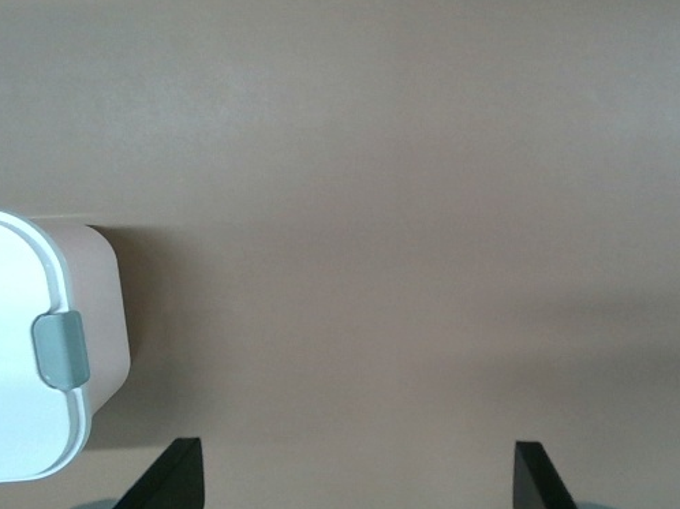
The lid at x=23, y=366 lies roughly 408mm from the fingertips.
